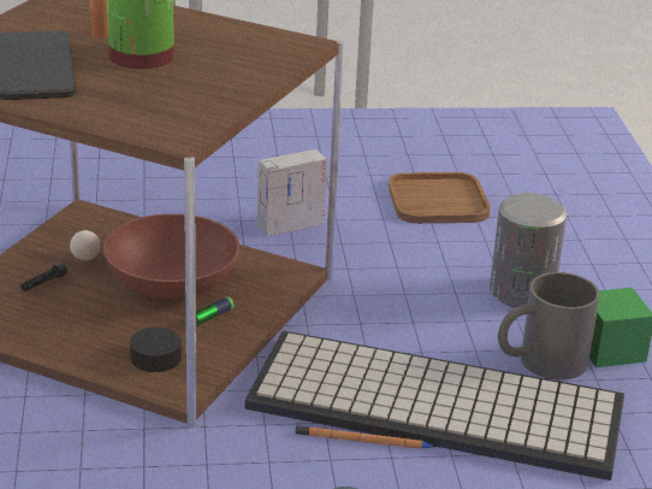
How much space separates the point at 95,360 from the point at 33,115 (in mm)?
276

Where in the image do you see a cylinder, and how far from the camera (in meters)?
(155,349), 1.431 meters

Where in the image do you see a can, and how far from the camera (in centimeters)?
[526, 245], 154.4 centimeters

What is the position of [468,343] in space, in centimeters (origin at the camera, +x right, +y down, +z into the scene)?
(15.2, 10.5, 152.3)

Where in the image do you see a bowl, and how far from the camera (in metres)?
[165, 254], 1.614 metres

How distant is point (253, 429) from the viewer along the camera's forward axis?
1378 millimetres

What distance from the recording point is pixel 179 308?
5.036 feet

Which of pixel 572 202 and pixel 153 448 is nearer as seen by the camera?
pixel 153 448

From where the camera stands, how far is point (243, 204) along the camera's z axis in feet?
5.81

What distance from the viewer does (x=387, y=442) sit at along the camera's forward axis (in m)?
1.36

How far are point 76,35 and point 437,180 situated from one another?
56.1cm

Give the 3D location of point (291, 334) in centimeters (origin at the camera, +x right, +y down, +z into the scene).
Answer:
(-3.6, 9.3, 149.4)

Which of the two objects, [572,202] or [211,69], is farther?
[572,202]

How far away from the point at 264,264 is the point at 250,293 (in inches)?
2.51

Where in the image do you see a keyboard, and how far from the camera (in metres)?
(440, 404), 1.398 metres

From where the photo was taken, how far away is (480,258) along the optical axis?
1.68 meters

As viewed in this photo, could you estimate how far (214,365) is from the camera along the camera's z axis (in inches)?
56.94

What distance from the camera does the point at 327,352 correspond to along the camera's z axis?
4.815 feet

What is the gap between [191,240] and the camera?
1.27 metres

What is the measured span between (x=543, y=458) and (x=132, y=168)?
0.74 meters
